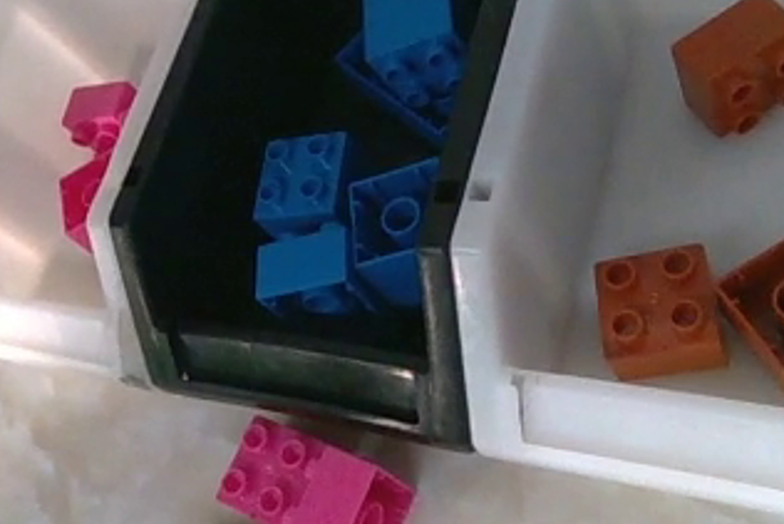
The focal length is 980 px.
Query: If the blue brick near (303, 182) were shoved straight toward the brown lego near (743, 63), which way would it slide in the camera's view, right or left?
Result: right
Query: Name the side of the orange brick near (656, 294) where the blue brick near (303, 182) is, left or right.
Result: left
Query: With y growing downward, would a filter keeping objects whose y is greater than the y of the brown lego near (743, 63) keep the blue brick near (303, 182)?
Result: yes
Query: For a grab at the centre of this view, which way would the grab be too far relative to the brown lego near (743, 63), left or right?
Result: left
